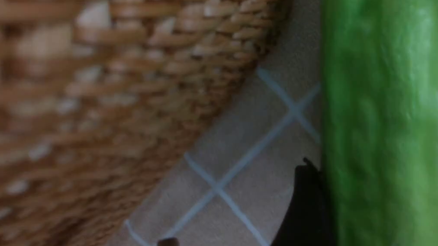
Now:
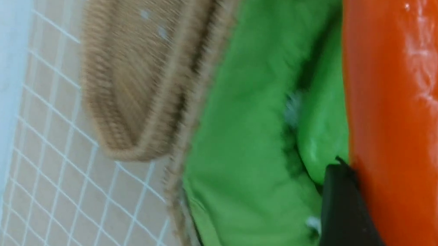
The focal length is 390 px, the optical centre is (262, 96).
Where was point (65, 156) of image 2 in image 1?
out of view
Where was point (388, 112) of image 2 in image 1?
moved
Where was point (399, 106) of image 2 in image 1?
moved
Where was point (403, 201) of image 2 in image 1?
moved
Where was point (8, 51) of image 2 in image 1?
out of view
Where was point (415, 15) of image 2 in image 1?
moved
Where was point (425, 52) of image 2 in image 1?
moved
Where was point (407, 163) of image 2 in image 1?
moved
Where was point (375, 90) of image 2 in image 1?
moved
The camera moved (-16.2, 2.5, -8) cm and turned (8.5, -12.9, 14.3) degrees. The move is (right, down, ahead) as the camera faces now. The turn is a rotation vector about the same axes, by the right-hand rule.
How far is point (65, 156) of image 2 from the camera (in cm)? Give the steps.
In image 1: out of view, so can't triangulate
Estimated depth ~ 45.0 cm
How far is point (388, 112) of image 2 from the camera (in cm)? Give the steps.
In image 1: it moved, so can't triangulate
Estimated depth ~ 8.9 cm
